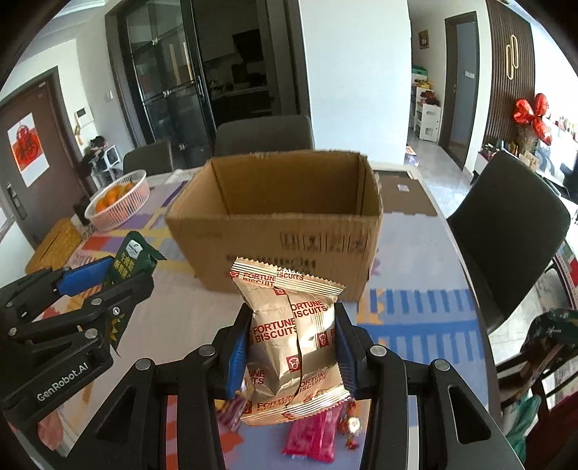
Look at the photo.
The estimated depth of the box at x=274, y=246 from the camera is 0.2 m.
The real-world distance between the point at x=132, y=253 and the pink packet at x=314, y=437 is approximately 0.2 m.
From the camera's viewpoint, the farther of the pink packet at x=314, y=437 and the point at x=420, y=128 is the point at x=420, y=128.
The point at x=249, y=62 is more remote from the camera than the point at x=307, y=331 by 2.4 m.
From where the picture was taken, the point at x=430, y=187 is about 1.8 m away.
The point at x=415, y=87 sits 2.4 m from the camera.
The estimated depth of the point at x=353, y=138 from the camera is 1.2 m.
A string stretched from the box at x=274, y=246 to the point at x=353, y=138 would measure 1.3 m.
